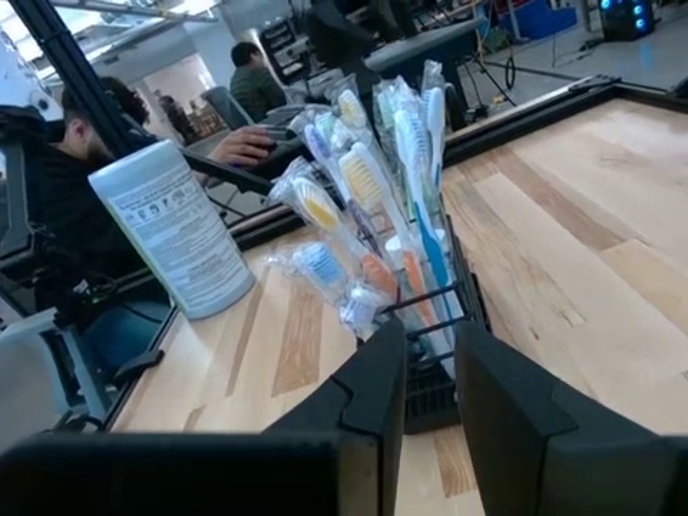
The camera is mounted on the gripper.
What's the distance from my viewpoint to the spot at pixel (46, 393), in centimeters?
Approx. 280.0 cm.

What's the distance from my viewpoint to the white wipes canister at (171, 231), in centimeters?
Approx. 57.6 cm.

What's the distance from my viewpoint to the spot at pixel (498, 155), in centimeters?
Approx. 68.5 cm.

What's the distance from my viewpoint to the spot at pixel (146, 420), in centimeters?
Approx. 47.3 cm.

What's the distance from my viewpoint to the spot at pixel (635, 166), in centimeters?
Approx. 48.2 cm.

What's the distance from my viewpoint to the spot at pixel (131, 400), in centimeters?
Approx. 52.1 cm.

